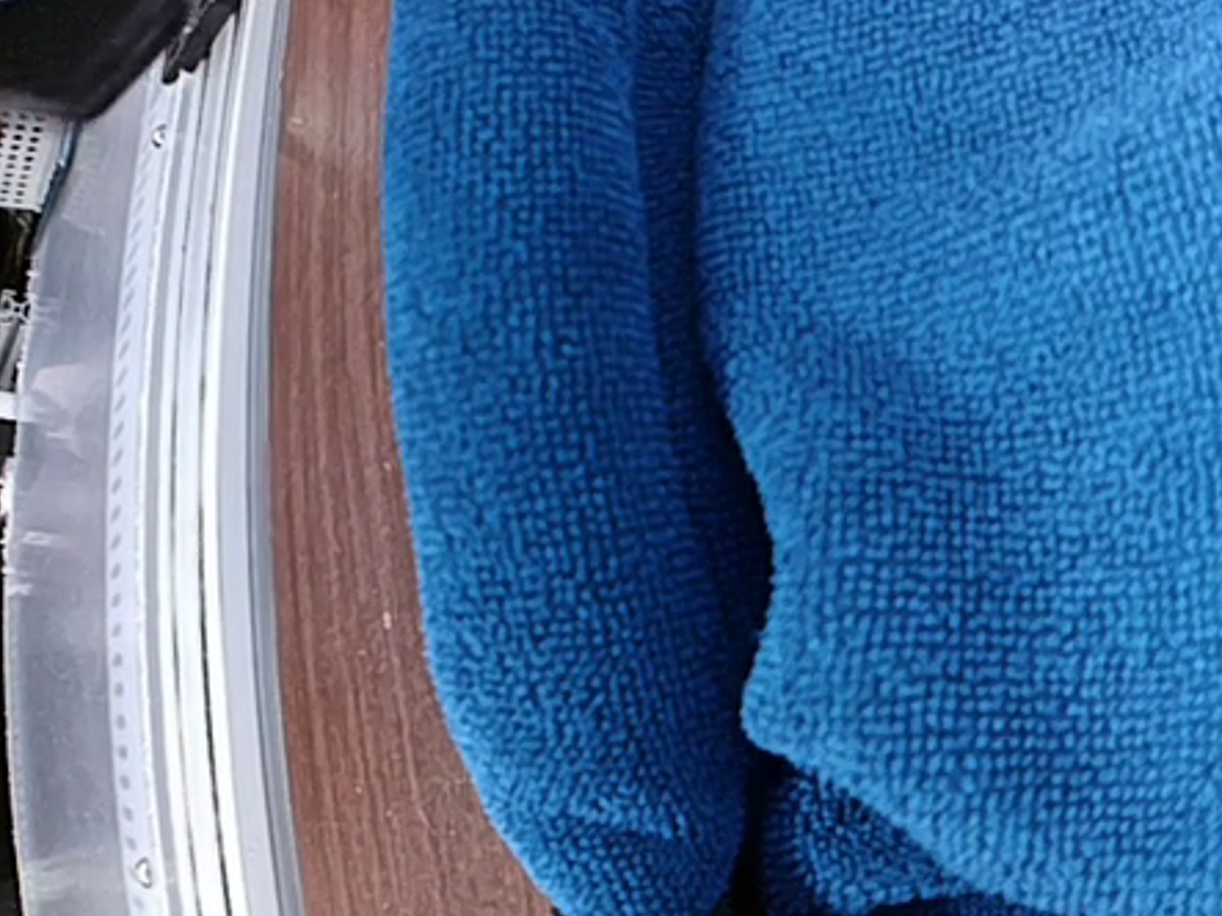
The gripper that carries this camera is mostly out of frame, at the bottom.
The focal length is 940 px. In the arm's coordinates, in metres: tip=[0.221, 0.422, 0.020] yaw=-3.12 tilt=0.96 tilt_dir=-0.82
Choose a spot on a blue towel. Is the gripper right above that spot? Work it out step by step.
Blue towel: pixel (950, 230)
Where the gripper would land: (663, 893)
Error right in the picture ≈ 0.041 m
Error up in the picture ≈ 0.061 m
Picture right, in the arm's axes = (cos(yaw), sin(yaw)) = (cos(-3.12), sin(-3.12)) = (-1.000, -0.022)
Picture up, in the arm's axes = (-sin(yaw), cos(yaw)) = (0.022, -1.000)
Move = error right × picture right + error up × picture up = 0.041 × (-1.000, -0.022) + 0.061 × (0.022, -1.000) = (-0.040, -0.062) m
New position = tip + move = (0.221, 0.422) + (-0.040, -0.062) = (0.181, 0.360) m
Length of the move = √((-0.040)² + (-0.062)²) = 0.074 m
Lined up (within 0.02 m)? 0.074 ≥ 0.02, so no
